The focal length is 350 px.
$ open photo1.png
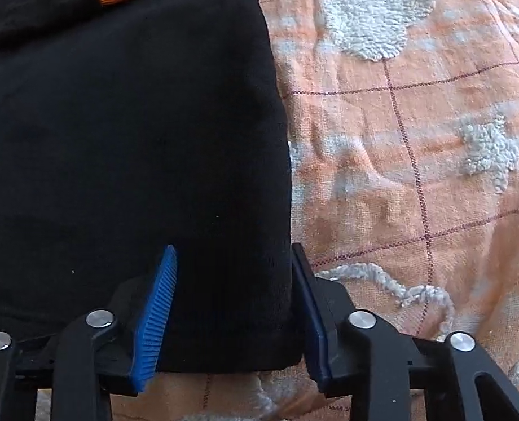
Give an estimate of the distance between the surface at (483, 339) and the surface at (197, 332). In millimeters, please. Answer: Approx. 105mm.
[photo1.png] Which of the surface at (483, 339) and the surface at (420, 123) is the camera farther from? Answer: The surface at (420, 123).
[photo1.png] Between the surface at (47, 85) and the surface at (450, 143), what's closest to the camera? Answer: The surface at (450, 143).
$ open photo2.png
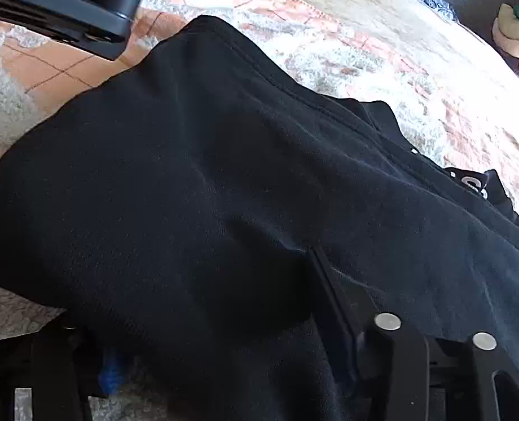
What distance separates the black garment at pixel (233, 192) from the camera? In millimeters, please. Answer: Approx. 148mm.
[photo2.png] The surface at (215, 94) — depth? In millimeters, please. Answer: Approx. 180mm.
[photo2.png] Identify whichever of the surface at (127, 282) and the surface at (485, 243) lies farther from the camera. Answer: The surface at (485, 243).
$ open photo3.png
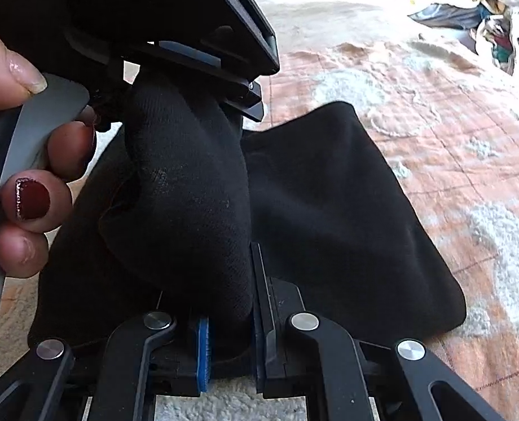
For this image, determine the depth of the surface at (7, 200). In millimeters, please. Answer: Approx. 67mm.
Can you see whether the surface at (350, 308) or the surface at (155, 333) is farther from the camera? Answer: The surface at (350, 308).
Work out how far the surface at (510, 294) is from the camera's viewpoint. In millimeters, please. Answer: Approx. 166mm.
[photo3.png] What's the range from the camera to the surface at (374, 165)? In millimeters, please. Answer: Approx. 246mm.
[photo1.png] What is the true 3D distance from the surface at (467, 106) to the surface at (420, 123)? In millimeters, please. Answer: Approx. 29mm.
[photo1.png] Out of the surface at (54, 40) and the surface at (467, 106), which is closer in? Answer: The surface at (467, 106).
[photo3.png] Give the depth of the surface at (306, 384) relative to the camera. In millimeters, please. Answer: Approx. 71mm.
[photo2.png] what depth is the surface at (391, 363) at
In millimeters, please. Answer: Approx. 67mm.
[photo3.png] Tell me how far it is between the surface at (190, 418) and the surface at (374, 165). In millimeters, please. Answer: Approx. 205mm.
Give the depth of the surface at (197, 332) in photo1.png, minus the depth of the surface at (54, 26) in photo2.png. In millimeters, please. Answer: 68mm.
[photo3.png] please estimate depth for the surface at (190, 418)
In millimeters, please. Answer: Approx. 153mm.
